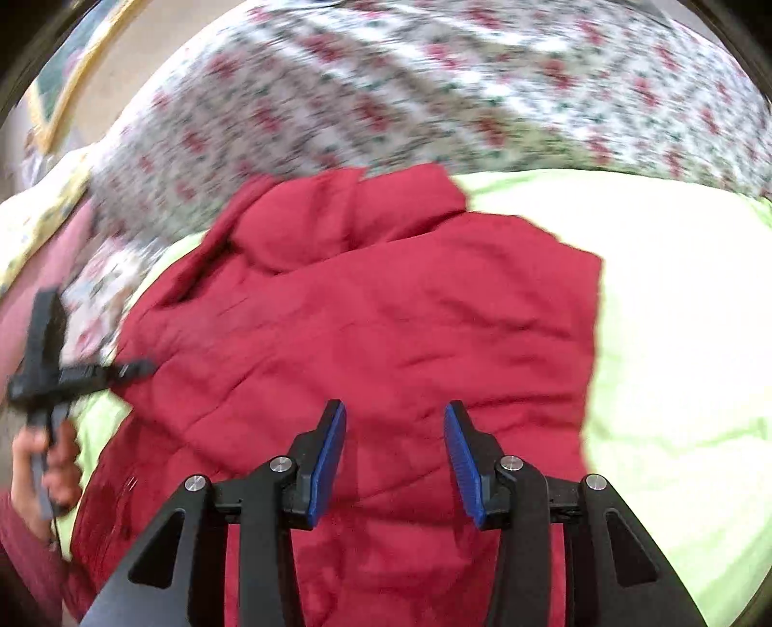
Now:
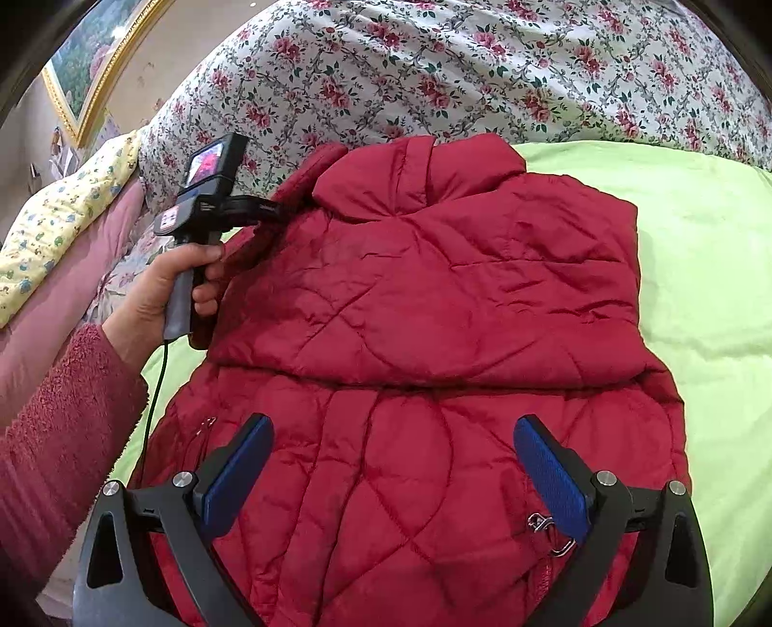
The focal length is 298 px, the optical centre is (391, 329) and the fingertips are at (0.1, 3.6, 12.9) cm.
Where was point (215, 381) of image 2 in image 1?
[137, 440]
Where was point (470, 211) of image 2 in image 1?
[390, 262]
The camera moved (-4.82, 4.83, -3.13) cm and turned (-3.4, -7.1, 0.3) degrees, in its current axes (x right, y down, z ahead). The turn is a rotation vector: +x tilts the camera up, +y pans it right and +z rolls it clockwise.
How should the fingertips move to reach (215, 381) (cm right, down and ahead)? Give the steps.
Same point in image 1: (137, 440)
Lens distortion: too large to triangulate
Estimated depth: about 28.3 cm
Right of the camera: about -19.3 cm
Down from the camera: about 5.7 cm
Offset = (right, down, depth) - fingertips = (-19.3, 5.7, 28.3) - (0.1, 3.6, 12.9) = (-19.4, 2.1, 15.4) cm
Between the fingers? no
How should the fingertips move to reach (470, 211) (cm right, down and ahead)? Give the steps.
Same point in image 1: (390, 262)
Lens distortion: too large to triangulate
Estimated depth: about 22.5 cm
Right of the camera: about 6.5 cm
Down from the camera: about -9.7 cm
Offset = (right, down, depth) - fingertips = (6.5, -9.7, 22.5) - (0.1, 3.6, 12.9) = (6.4, -13.3, 9.6) cm
Between the fingers? no
